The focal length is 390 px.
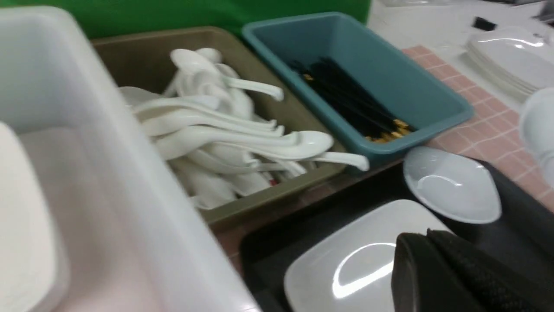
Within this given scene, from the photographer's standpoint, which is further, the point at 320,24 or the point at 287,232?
the point at 320,24

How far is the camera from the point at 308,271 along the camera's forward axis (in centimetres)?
41.8

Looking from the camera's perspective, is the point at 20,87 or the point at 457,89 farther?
the point at 457,89

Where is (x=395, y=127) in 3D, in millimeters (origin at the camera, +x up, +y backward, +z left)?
(53, -620, -185)

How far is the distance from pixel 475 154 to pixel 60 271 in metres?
0.59

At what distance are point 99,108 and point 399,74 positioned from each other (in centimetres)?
47.6

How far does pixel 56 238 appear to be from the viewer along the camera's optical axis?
1.130 ft

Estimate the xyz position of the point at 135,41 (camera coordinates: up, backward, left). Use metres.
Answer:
(0.155, -0.513, 0.187)

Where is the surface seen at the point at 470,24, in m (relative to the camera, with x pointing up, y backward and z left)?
(0.358, -1.036, -0.506)

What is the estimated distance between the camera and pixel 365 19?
796mm

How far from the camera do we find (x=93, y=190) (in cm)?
44.5

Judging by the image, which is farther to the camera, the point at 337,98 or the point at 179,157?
the point at 337,98

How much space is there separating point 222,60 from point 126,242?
0.29m

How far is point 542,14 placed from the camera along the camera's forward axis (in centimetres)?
119.6

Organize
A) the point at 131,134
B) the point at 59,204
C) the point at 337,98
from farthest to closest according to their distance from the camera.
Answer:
the point at 337,98, the point at 59,204, the point at 131,134

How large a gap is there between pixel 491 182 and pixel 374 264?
0.23 metres

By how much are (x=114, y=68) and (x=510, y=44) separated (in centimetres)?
87.1

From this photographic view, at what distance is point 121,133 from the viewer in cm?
33.1

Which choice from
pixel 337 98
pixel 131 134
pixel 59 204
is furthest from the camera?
pixel 337 98

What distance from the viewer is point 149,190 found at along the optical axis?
0.30 m

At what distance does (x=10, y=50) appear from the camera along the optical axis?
0.41m

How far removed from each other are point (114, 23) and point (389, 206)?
41.9cm

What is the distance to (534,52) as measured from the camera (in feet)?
3.00
